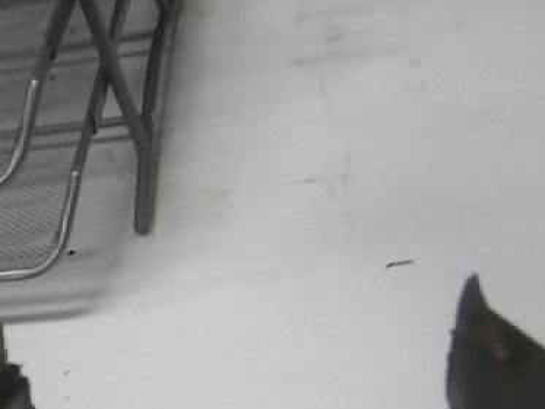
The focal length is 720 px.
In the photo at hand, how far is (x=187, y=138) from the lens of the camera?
0.499m

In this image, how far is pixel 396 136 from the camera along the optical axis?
0.466m

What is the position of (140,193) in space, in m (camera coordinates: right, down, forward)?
(-0.085, -0.007, 0.459)

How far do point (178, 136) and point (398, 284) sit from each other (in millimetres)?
193

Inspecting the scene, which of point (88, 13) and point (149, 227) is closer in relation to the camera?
point (88, 13)

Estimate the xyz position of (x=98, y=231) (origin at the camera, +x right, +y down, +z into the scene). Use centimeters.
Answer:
(-11.2, 1.7, 45.6)

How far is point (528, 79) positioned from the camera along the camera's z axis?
479 millimetres

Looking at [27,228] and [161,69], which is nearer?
[27,228]

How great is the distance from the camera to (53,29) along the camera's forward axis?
0.375 meters

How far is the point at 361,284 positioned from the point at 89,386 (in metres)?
0.156

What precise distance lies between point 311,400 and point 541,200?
17.1 centimetres

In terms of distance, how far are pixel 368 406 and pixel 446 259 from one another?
0.309 feet

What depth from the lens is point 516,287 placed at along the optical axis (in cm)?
38.2

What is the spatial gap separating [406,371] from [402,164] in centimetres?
13.8

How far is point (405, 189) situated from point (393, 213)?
0.066ft

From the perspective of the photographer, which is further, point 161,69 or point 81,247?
point 161,69

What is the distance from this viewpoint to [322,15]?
56.3cm

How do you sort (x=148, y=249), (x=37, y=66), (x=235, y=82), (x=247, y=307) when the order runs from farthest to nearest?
(x=235, y=82) → (x=148, y=249) → (x=247, y=307) → (x=37, y=66)

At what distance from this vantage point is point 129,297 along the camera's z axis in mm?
419

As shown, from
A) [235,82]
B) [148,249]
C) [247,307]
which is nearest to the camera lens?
[247,307]

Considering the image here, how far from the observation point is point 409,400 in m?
0.352

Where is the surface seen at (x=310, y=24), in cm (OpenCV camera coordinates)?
(3.0, -14.1, 55.9)

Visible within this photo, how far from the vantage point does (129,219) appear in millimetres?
459
